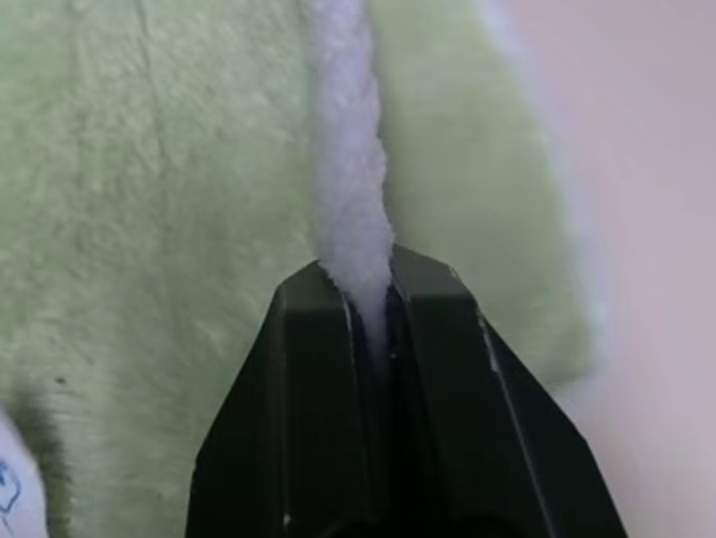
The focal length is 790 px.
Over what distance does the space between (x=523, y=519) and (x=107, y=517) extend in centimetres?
5.7

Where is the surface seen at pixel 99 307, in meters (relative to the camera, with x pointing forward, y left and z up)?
(0.106, 0.035, -0.005)

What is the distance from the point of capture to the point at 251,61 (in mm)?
119

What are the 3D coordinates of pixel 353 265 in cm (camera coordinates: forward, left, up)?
(8.3, 0.0, 0.0)

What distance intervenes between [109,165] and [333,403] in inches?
2.48

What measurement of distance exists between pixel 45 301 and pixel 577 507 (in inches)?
2.90

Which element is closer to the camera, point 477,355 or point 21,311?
point 477,355

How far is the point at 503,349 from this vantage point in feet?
0.246

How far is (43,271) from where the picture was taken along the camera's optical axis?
107 mm

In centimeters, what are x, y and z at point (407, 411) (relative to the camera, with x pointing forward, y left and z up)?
(7.1, -0.4, -1.2)

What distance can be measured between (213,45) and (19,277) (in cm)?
4.6

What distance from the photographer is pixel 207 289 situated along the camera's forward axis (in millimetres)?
108

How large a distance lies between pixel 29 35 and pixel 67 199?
3.0cm

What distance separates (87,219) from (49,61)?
28 mm

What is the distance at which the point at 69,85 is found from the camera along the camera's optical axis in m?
0.116

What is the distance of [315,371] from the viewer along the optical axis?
2.72 inches

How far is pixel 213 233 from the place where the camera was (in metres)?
0.111

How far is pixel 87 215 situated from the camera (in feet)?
0.361

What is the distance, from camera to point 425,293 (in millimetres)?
77
